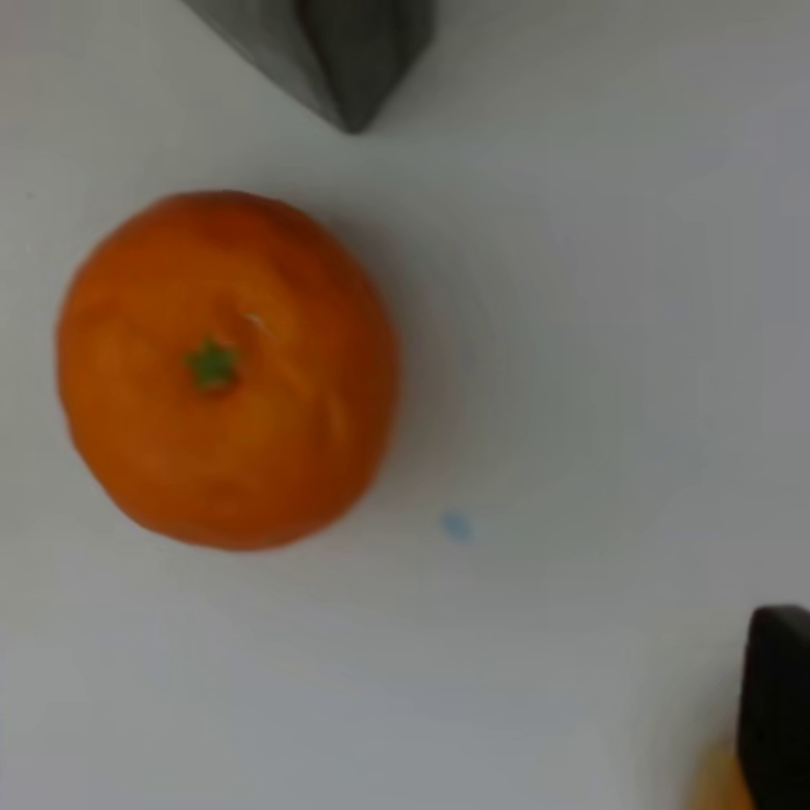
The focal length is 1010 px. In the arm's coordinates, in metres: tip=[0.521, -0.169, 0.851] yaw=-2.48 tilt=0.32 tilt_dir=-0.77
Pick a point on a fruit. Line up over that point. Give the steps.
Fruit: at (226, 353)
Where the gripper would land: (370, 501)
Offset right in the picture: about -0.027 m
Offset up in the picture: about 0.037 m
Picture right, in the arm's axes = (cos(yaw), sin(yaw)) = (cos(-2.48), sin(-2.48)) = (-0.789, -0.614)
Picture up, in the arm's axes = (-sin(yaw), cos(yaw)) = (0.614, -0.789)
Move = offset right * picture right + offset up * picture up = -0.027 * (-0.789, -0.614) + 0.037 * (0.614, -0.789) = (0.044, -0.013) m
Target = tip + move = (0.521, -0.169) + (0.044, -0.013) = (0.565, -0.182) m
Length of the move = sqrt(0.044^2 + (-0.013)^2) = 0.046 m
Already lined up (within 0.02 m)? 0.046 >= 0.02, so no
